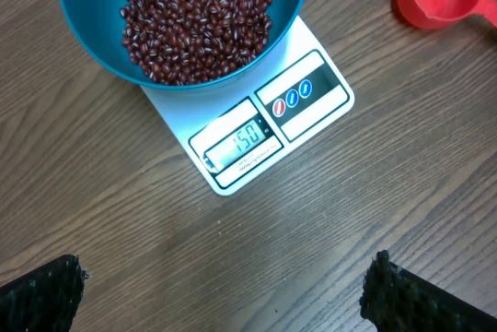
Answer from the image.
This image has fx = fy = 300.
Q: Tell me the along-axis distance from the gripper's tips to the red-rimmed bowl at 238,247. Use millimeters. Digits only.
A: No red-rimmed bowl visible
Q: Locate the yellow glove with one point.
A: Yellow glove not visible
Q: Say the depth of the scale at 302,55. Use millimeters. Digits only.
A: 264
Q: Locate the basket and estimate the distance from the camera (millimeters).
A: Can't see any basket
